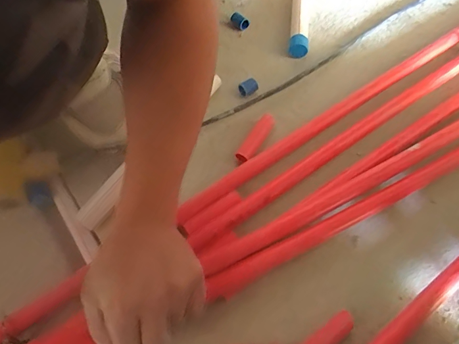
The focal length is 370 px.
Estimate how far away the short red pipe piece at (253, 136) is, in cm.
47.2
